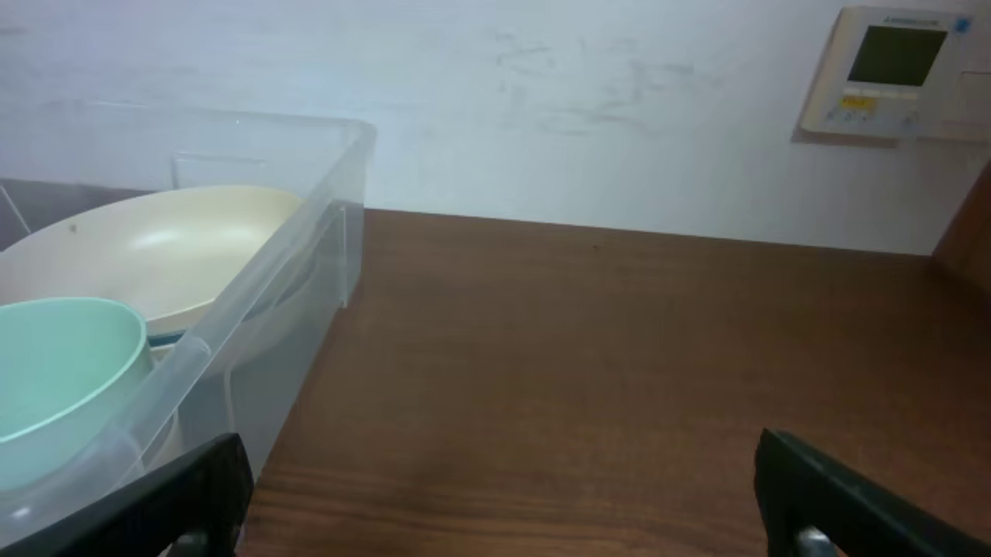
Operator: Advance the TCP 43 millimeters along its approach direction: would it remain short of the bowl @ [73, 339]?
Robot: Yep.
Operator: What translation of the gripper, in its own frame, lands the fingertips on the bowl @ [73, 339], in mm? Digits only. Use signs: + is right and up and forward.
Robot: [-159, -29, 89]
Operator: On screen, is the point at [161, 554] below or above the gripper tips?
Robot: Below.
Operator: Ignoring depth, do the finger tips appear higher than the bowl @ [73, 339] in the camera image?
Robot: Nope.
